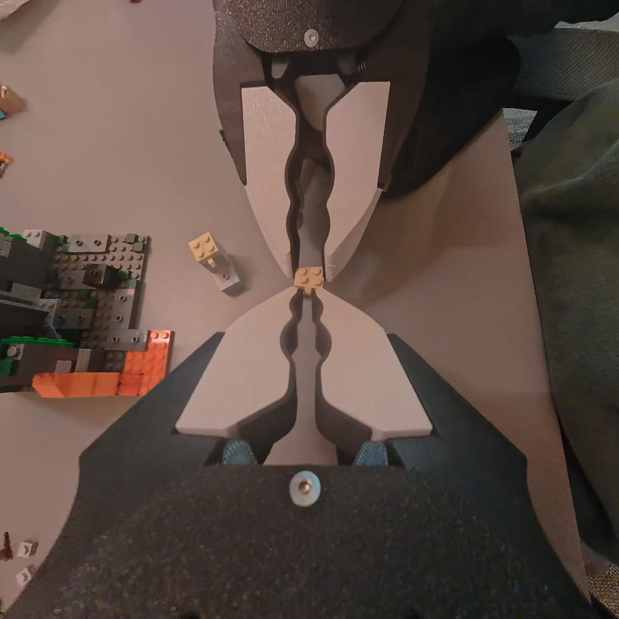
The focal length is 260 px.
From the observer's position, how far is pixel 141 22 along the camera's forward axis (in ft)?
0.918

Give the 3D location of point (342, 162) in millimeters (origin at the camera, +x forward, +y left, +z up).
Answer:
(122, -16, 69)

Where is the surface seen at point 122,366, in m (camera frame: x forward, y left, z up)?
(0.196, 0.141, -0.043)

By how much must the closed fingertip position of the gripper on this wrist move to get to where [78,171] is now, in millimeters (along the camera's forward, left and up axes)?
(100, 215, 121)

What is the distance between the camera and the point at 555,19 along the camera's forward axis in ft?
0.659

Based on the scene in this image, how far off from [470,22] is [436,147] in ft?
0.319

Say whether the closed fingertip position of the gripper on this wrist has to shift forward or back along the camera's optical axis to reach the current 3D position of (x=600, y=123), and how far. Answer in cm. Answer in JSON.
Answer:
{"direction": "forward", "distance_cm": 4.6}

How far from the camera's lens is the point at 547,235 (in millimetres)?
178

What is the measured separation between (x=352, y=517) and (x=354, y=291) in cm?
16.3

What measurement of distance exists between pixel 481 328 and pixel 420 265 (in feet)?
0.202

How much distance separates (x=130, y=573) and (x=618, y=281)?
22.5 cm

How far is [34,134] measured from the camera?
257 millimetres

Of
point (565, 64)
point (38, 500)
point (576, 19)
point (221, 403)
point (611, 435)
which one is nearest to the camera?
point (221, 403)

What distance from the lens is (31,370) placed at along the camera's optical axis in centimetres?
13.6

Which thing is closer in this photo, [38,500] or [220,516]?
[220,516]

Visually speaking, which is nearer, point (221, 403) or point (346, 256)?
point (221, 403)

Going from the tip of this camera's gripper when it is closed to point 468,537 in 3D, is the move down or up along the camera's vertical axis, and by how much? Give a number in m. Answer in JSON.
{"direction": "down", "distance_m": 0.047}

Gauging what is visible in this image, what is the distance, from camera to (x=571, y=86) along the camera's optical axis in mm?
264

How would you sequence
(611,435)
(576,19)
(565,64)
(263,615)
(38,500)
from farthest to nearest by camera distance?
1. (565,64)
2. (576,19)
3. (38,500)
4. (611,435)
5. (263,615)

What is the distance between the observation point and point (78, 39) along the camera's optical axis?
28.2 centimetres

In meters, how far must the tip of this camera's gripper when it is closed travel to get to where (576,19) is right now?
0.309

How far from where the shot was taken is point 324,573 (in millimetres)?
40

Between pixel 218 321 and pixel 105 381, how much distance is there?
0.087 metres

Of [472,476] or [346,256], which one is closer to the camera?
[472,476]

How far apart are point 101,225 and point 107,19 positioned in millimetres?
255

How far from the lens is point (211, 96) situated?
0.822ft

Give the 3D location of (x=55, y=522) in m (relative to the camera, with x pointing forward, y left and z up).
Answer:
(0.179, 0.175, -0.147)
